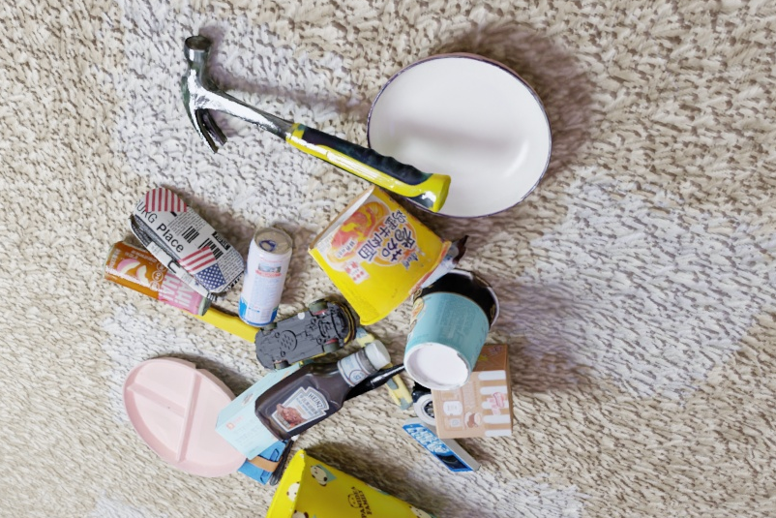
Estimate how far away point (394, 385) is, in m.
1.22
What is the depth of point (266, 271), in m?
1.12
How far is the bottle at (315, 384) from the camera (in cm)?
120.2
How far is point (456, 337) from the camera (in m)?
1.01
